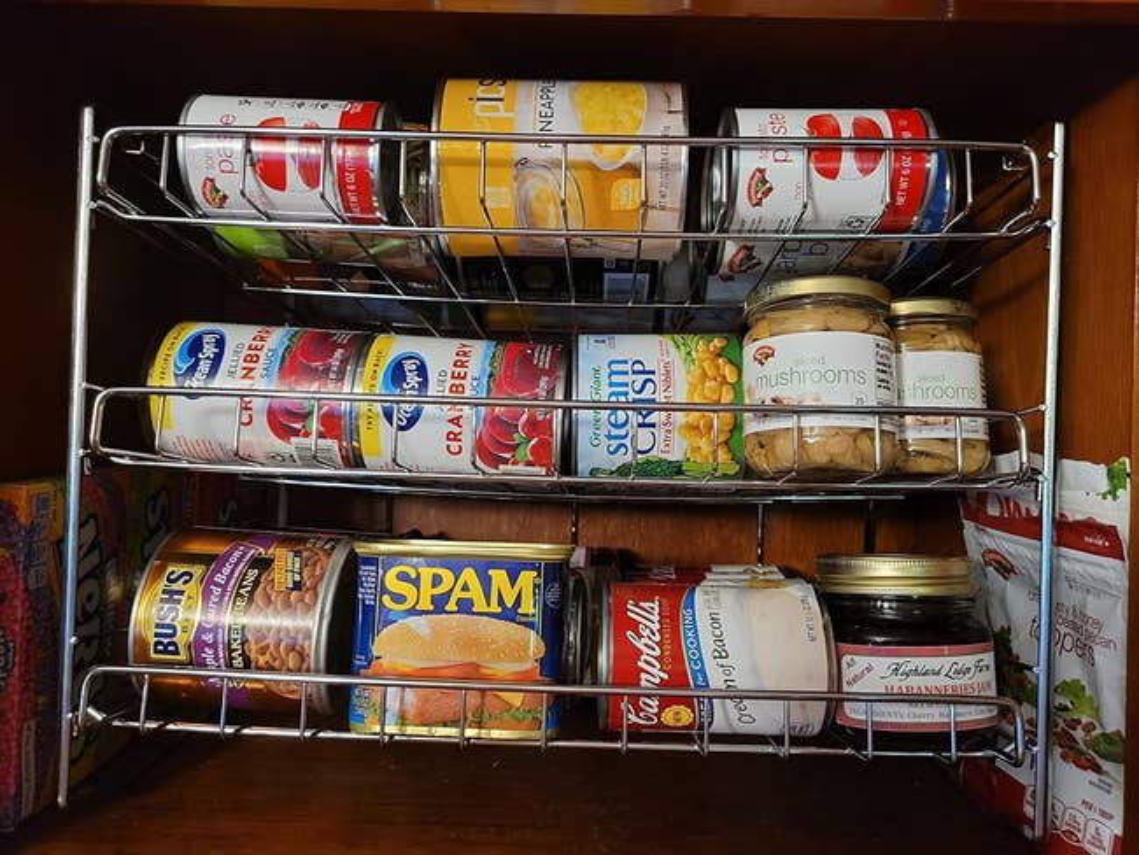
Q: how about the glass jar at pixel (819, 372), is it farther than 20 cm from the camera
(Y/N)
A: Y
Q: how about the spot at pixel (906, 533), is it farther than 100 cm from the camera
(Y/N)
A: N
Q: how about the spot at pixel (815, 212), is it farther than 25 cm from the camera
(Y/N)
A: Y
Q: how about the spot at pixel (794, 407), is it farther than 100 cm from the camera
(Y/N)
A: N
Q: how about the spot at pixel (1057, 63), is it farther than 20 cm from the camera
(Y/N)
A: Y
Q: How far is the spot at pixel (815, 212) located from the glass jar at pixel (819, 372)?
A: Looks like 89 mm.
